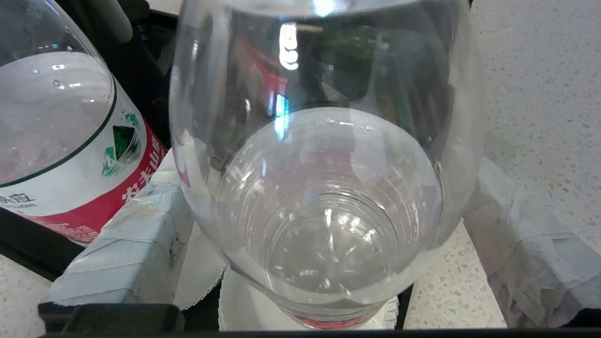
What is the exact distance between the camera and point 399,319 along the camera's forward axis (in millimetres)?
178

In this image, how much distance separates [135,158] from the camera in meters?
0.131

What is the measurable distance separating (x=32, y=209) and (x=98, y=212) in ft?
0.069

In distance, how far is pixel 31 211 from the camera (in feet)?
0.381

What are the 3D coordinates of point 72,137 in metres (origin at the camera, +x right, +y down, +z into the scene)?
(-0.078, -0.011, 0.106)

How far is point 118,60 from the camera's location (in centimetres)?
19.2

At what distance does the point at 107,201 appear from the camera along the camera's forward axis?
0.419ft

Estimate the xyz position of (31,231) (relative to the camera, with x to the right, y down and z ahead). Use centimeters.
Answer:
(-19.0, 4.4, 21.9)

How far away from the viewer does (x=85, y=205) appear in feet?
0.401

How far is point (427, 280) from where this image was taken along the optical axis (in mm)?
185

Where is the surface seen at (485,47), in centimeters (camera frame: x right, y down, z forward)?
(16.0, -10.5, 26.9)

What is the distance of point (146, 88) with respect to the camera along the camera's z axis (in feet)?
0.695

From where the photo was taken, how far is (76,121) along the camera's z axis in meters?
0.107
